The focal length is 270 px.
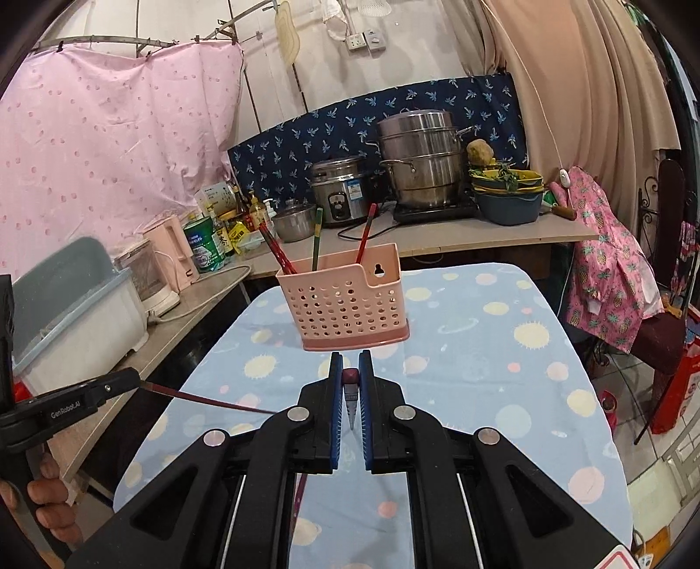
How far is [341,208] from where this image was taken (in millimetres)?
960

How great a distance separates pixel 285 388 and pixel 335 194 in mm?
746

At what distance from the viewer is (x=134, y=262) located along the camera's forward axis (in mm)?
683

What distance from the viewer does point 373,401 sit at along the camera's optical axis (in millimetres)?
81

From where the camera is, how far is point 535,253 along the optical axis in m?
0.69

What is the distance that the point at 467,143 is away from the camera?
0.86 metres

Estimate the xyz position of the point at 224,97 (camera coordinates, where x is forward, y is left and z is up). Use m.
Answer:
(1.004, 0.650, 1.003)

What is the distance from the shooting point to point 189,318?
0.57 meters

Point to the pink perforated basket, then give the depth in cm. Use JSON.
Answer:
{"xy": [344, 305], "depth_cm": 40.7}

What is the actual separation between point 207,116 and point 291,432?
1.43 metres

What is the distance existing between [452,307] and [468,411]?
225 mm

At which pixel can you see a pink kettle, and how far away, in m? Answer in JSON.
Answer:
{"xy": [168, 255], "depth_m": 0.678}

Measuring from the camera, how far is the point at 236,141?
124.4cm

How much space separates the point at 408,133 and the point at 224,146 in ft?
3.27

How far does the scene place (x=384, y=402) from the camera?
0.08 m

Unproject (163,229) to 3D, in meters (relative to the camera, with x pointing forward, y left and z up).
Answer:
(0.705, 0.609, 0.209)

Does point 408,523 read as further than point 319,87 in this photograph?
No

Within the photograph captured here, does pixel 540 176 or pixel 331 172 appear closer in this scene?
pixel 540 176

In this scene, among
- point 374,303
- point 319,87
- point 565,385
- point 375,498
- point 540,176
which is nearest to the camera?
point 375,498
